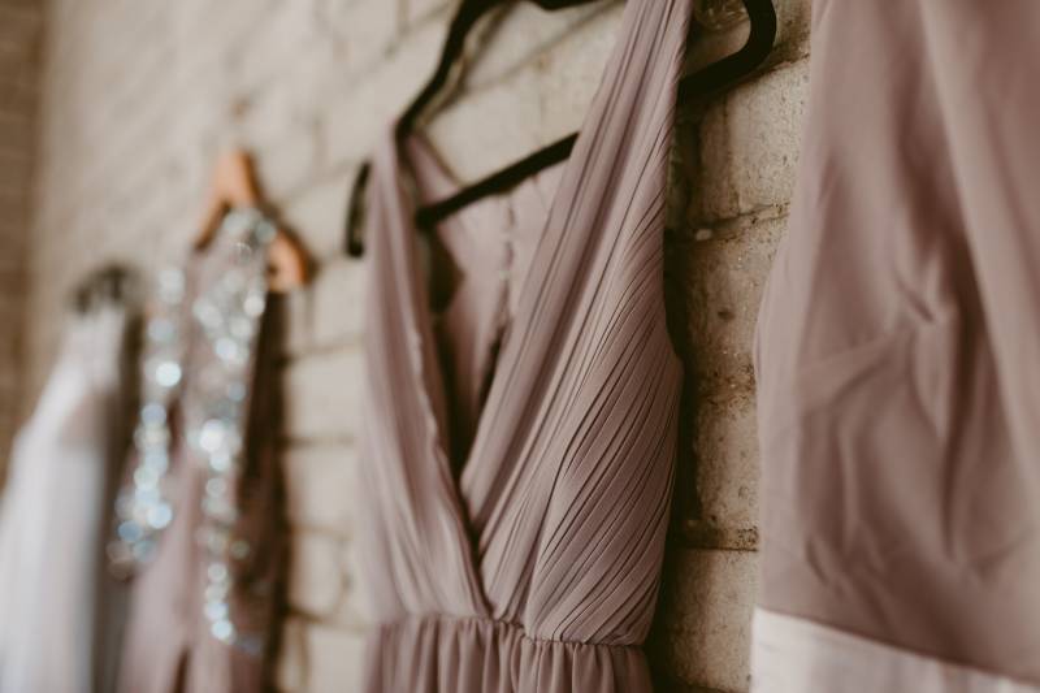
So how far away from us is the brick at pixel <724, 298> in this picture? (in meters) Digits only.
0.93
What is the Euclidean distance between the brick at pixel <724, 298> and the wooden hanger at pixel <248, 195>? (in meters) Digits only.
0.76
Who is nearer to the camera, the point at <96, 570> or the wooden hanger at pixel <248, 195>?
wooden hanger at pixel <248, 195>
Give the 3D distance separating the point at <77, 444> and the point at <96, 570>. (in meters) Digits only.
0.16
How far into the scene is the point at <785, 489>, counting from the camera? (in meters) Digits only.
0.77
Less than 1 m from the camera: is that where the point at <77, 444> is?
no
